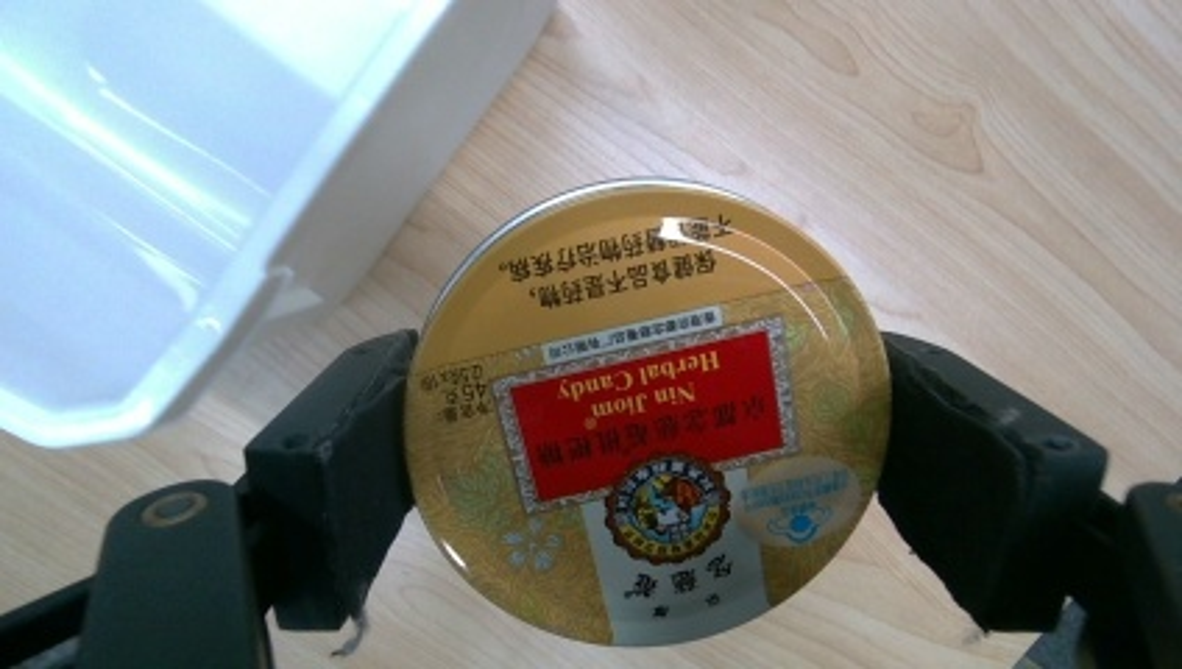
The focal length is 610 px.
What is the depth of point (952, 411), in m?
0.075
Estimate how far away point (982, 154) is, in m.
0.246
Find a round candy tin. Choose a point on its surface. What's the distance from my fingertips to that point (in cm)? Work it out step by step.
Where the fingertips would meet: pixel (637, 369), depth ≈ 11.2 cm
Round candy tin: pixel (650, 394), depth ≈ 8.0 cm
Ahead = object depth − fingertip depth = 8.0 − 11.2 = -3.2 cm
Right of the fingertips ≈ -0.1 cm
Down from the fingertips ≈ 0.1 cm
Total distance = √(ahead² + right² + down²) = √((-3.2)² + (-0.1)² + 0.1²) = 3.2 cm
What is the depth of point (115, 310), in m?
0.228
